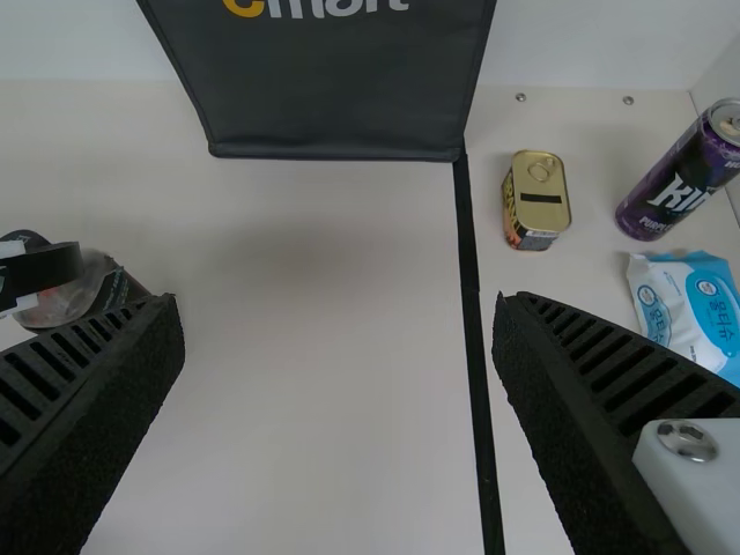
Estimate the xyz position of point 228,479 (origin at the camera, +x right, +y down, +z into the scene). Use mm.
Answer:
(-124, 175, 391)

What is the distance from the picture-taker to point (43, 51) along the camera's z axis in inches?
21.57

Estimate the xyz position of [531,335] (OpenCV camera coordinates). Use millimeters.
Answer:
(33, 12, 94)

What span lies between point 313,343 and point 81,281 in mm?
209

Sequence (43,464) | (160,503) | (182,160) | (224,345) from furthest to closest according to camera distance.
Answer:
(182,160) > (224,345) > (160,503) > (43,464)

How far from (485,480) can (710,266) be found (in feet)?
0.981

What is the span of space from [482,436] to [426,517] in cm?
8.5

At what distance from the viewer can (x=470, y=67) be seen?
0.424 meters

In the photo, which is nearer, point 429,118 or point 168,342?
point 168,342

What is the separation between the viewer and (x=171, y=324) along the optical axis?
10.7 centimetres

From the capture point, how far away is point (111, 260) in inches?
13.12

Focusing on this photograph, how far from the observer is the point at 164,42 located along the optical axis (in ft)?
1.294

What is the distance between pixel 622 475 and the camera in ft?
0.204

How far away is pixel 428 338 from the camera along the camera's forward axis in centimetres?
44.9

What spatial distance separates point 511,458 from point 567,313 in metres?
0.353

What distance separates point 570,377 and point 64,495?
0.085 m

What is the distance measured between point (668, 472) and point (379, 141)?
496mm

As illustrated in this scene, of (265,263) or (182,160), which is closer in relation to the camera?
(265,263)

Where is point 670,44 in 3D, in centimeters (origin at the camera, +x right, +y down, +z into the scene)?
(36.4, -28.3, 54.6)

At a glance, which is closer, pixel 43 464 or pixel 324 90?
pixel 43 464

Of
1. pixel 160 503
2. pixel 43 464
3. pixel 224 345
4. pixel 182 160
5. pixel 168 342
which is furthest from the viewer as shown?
pixel 182 160

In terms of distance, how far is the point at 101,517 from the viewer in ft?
1.237

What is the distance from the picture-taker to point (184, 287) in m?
0.466
